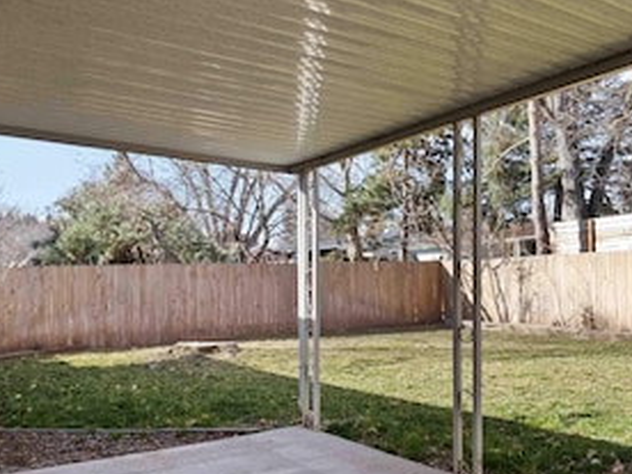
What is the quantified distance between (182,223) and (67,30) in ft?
58.1

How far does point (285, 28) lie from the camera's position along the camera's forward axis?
10.5 feet

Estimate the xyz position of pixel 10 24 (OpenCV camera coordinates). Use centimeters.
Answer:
(-120, -84, 327)

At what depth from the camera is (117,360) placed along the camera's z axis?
36.8 ft

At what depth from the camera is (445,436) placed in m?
5.34

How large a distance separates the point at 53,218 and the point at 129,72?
68.3ft

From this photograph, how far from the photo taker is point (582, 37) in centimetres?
307

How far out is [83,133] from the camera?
5.16 metres

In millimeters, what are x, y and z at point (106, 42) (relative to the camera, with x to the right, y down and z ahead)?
(-884, -835, 3449)

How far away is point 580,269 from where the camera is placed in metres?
12.8

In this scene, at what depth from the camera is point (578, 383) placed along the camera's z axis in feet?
24.0

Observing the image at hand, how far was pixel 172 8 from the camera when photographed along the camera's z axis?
9.98 ft

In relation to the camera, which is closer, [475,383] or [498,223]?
[475,383]

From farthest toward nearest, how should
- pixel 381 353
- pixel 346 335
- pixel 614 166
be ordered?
1. pixel 614 166
2. pixel 346 335
3. pixel 381 353

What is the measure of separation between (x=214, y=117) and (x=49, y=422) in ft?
11.1

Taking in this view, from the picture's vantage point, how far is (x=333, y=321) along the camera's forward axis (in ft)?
49.8

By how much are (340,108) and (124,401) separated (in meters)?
4.40

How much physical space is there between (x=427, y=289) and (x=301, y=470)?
12.1 metres

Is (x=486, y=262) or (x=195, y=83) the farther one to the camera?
(x=486, y=262)

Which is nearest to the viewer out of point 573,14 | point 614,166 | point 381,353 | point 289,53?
point 573,14

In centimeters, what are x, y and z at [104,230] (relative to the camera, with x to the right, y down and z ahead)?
(-536, -8, 1997)

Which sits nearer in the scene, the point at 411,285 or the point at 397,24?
the point at 397,24

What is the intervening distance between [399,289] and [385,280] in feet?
1.38
